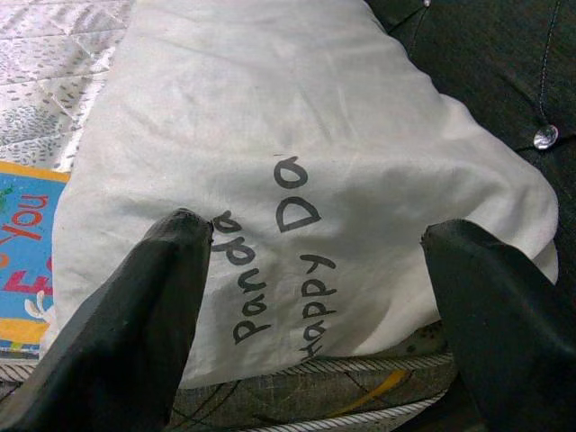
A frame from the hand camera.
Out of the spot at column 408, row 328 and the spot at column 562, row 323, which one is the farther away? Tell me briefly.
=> Looks like the spot at column 408, row 328.
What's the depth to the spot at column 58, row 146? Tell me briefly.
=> 38.5 centimeters, roughly.
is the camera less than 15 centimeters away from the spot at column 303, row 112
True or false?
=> false
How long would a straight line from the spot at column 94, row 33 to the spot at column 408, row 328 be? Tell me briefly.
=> About 59.6 centimeters.
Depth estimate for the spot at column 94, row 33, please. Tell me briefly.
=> Approximately 55.1 centimeters.
